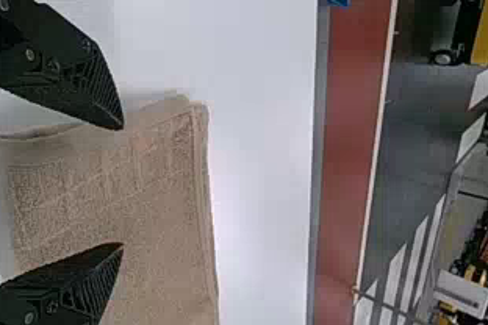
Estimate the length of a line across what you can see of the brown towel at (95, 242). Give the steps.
True size ≈ 18.1 cm
Opposite edges: (14, 248), (212, 235)
Size in pixels = sqrt((212 - 14)^2 + (248 - 235)^2) = 198 px
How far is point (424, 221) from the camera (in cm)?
508.0
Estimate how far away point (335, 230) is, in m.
2.748
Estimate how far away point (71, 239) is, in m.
0.253
